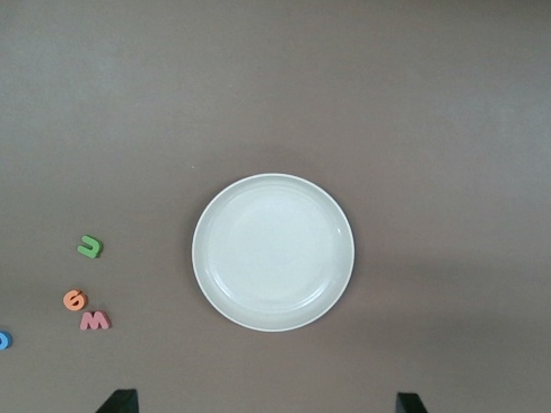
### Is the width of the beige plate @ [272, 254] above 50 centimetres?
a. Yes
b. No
b

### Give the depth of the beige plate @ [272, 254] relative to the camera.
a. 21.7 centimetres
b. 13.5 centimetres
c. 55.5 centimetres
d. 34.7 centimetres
c

